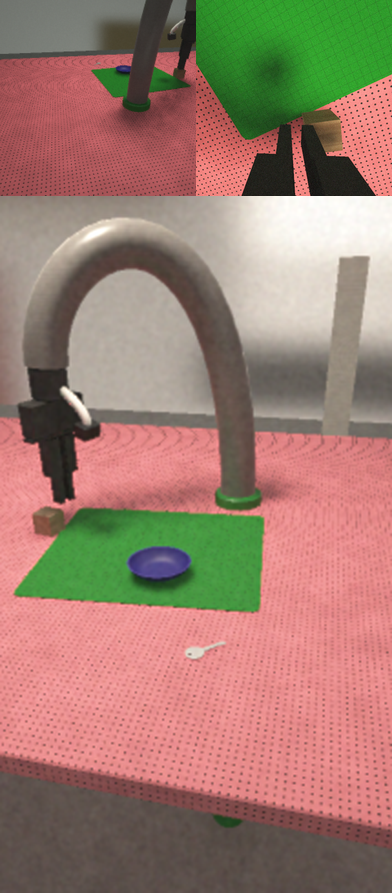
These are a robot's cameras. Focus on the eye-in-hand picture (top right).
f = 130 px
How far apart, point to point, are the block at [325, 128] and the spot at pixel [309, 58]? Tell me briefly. approx 8.5 centimetres
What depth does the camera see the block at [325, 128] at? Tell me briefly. About 14.3 centimetres.
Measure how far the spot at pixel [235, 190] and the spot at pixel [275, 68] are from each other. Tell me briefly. approx 20.7 centimetres
